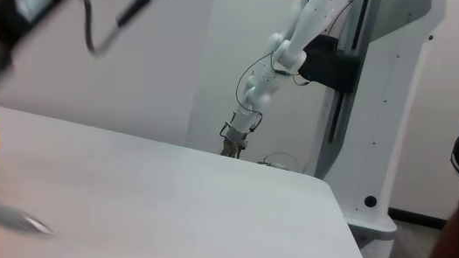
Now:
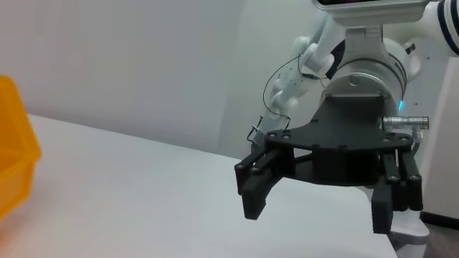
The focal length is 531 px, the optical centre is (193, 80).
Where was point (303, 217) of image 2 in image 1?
[267, 209]
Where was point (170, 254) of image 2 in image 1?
[130, 245]
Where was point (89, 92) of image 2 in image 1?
[56, 83]
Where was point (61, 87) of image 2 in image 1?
[27, 78]
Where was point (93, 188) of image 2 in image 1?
[55, 179]
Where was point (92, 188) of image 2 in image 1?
[53, 179]
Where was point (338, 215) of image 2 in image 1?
[302, 207]
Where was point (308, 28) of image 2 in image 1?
[281, 26]
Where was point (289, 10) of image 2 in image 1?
[264, 7]
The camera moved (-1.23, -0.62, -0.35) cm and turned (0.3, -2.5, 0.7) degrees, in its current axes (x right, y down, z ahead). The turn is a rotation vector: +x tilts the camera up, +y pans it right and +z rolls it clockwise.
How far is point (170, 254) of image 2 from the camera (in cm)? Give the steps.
Same point in image 1: (130, 245)
Lens distortion: small
Corrected for the turn = (130, 245) rotated by (-0.3, 2.5, -0.7) degrees = (155, 248)
Parallax in x = 155 − 170 = -15 px
Pixels from centre = 155 − 193 = -38 px
Depth = (focal length × move right − pixels from centre × move ahead) ÷ parallax = (531 × (-1.23) − (-38) × (-0.35)) ÷ (-15) = (-653.13 − 13.3) ÷ (-15) = -666.43 ÷ (-15) = 44.4 cm
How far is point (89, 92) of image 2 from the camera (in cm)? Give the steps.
Same point in image 1: (56, 83)
Lens distortion: small
Corrected for the turn = (56, 83) rotated by (-0.3, 2.5, -0.7) degrees = (81, 87)
Parallax in x = 81 − 89 = -8 px, too small to triangulate
Depth by eye ≈ 80.2 cm
